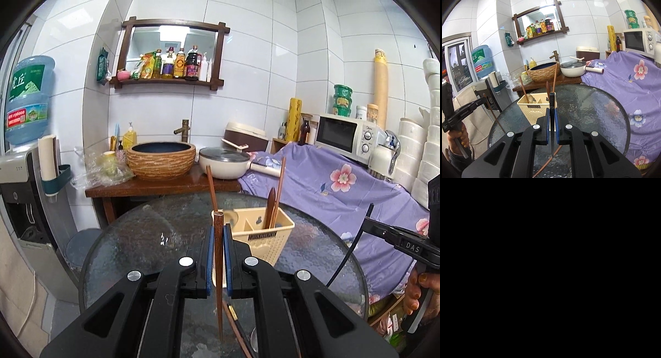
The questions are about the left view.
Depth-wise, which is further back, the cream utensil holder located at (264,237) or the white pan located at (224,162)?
white pan
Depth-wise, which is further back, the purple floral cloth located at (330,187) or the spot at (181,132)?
spot at (181,132)
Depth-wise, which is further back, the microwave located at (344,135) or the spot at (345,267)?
microwave located at (344,135)
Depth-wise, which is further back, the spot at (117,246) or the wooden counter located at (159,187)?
wooden counter located at (159,187)
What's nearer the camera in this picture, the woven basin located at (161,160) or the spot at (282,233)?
spot at (282,233)
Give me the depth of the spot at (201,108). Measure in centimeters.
109.4
